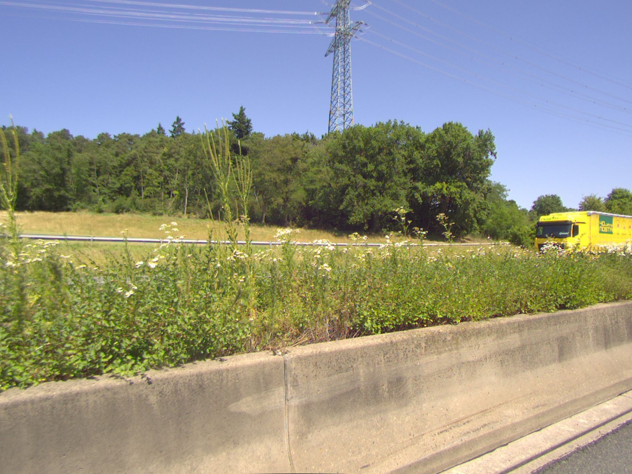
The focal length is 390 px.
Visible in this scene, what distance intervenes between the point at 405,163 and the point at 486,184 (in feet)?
46.6

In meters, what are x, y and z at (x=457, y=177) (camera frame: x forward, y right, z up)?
(61.96, 22.19, 8.91)

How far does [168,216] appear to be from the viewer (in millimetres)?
75045

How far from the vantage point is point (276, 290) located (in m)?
3.72

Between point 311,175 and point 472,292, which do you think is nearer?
point 472,292

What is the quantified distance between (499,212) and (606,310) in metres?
68.8

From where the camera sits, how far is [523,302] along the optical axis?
154 inches

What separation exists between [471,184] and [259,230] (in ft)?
125

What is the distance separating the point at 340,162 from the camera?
61595 mm

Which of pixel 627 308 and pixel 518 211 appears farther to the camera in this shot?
pixel 518 211

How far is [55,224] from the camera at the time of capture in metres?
65.1

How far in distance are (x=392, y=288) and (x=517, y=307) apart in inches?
55.5

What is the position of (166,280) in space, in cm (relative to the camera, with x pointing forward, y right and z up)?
(285, -111, -31)

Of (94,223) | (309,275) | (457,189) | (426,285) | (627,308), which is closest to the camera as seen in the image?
(309,275)

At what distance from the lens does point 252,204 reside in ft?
260

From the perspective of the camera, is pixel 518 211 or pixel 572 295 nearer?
pixel 572 295

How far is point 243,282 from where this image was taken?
9.44 ft

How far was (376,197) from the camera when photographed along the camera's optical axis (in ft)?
187

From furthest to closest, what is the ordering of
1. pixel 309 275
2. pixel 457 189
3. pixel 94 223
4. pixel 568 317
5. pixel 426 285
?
pixel 94 223, pixel 457 189, pixel 568 317, pixel 426 285, pixel 309 275

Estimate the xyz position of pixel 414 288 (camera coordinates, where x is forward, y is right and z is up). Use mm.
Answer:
(3101, 780, -388)

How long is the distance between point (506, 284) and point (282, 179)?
226ft

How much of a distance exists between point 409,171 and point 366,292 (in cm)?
7068

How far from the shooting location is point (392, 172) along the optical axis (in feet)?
193
